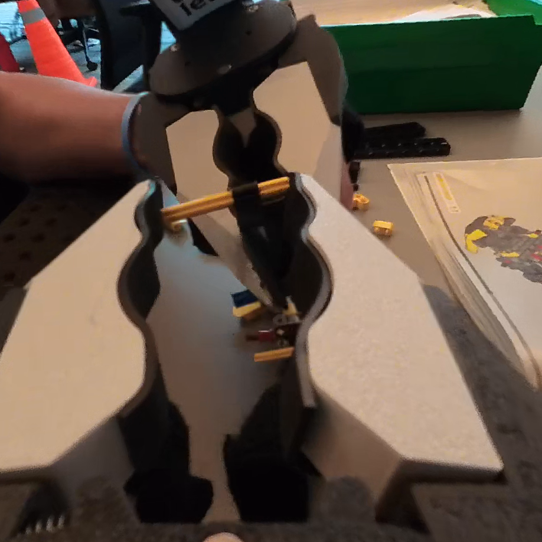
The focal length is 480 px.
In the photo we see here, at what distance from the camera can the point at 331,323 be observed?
0.087 m

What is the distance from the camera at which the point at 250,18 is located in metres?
0.214

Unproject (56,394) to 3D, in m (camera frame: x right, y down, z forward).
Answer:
(-0.033, 0.018, 0.071)

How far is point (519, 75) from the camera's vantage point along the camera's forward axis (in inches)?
20.52

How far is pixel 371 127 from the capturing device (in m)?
0.531

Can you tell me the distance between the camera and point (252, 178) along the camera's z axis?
0.222m

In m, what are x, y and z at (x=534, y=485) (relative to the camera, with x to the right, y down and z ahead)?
(0.033, 0.027, 0.066)

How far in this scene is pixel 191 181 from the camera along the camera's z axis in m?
0.176

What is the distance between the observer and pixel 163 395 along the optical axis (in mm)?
86

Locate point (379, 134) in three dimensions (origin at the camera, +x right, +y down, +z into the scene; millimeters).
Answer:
(111, -145, 495)

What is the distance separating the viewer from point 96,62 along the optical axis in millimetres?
3188

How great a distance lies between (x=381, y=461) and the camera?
6.7 cm
